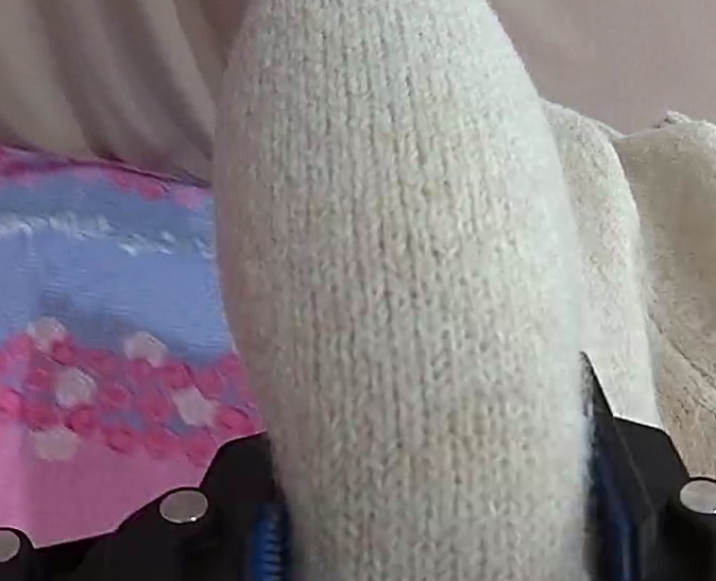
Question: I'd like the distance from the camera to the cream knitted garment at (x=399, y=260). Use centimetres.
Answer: 9.3

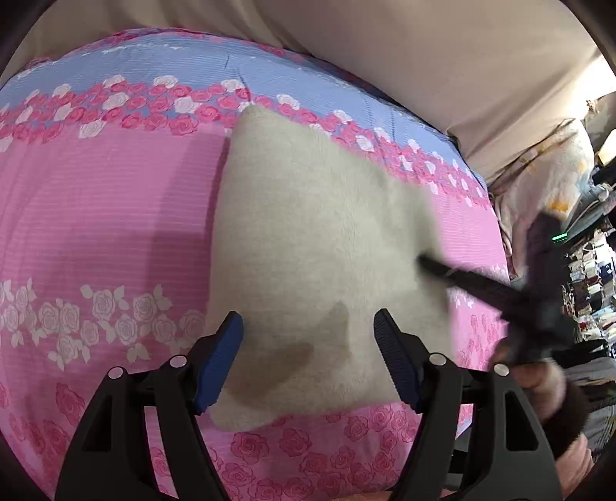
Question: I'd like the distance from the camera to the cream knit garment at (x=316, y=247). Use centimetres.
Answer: 18.4

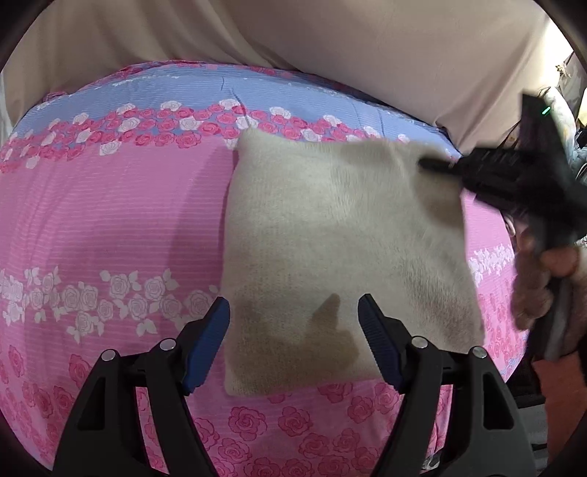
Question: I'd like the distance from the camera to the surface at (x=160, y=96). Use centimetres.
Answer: 28.7

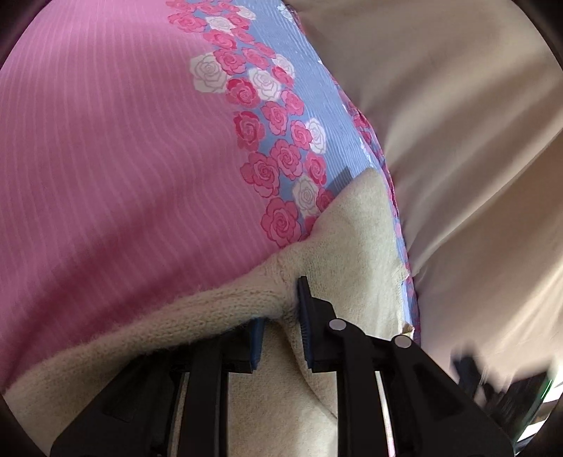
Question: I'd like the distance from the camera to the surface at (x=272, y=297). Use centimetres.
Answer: 9.4

